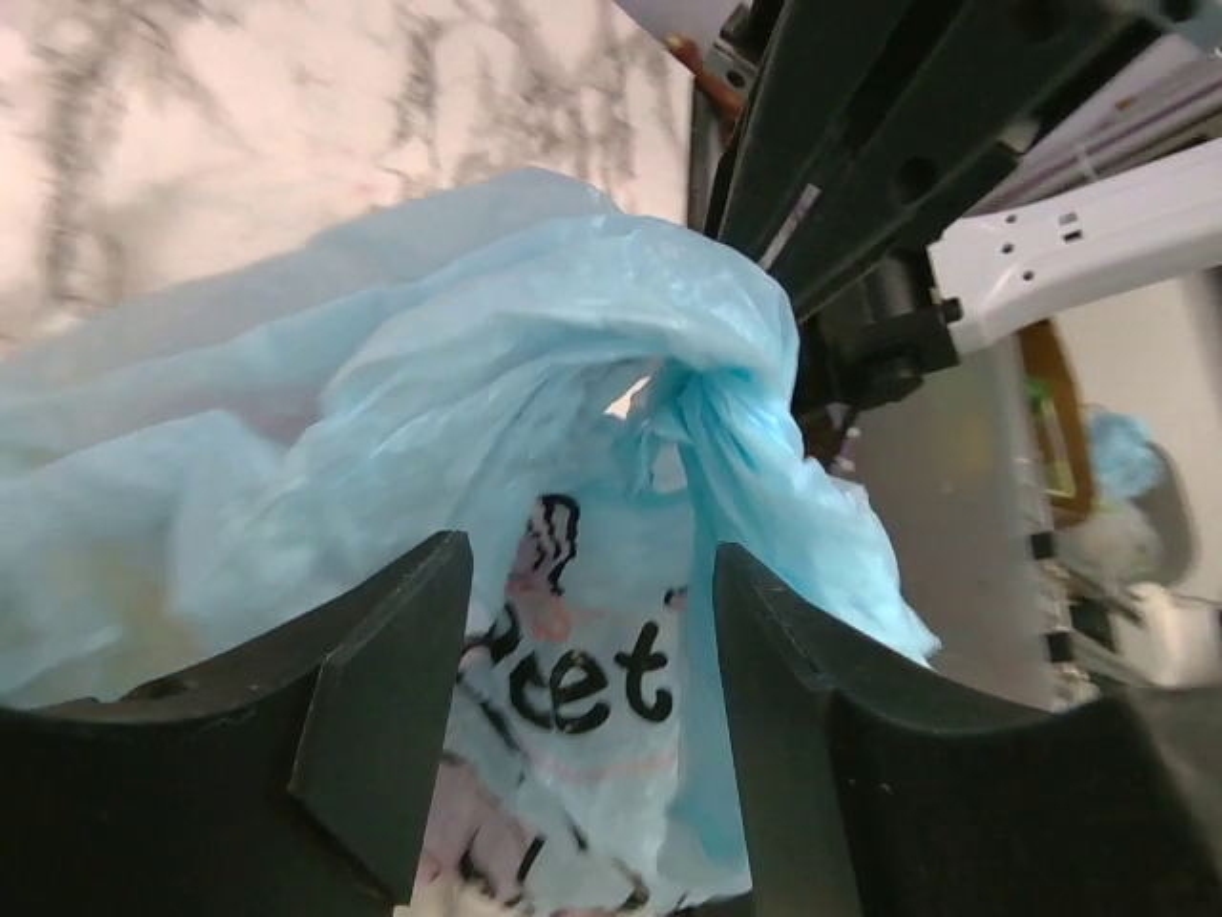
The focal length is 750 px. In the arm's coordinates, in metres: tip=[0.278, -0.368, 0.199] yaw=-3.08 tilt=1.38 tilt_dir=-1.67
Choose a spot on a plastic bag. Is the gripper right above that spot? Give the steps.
Plastic bag: pixel (333, 438)
Going straight down, the gripper lands at: (485, 601)
Error right in the picture ≈ -0.053 m
Error up in the picture ≈ 0.009 m
Picture right, in the arm's axes = (cos(yaw), sin(yaw)) = (cos(-3.08), sin(-3.08)) = (-0.998, -0.062)
Picture up, in the arm's axes = (-sin(yaw), cos(yaw)) = (0.062, -0.998)
Move = error right · picture right + error up · picture up = -0.053 · (-0.998, -0.062) + 0.009 · (0.062, -0.998) = (0.053, -0.006) m
New position = tip + move = (0.278, -0.368) + (0.053, -0.006) = (0.331, -0.374) m
Distance to move = √(0.053² + (-0.006)²) = 0.053 m
Lined up (within 0.02 m)? 0.053 ≥ 0.02, so no
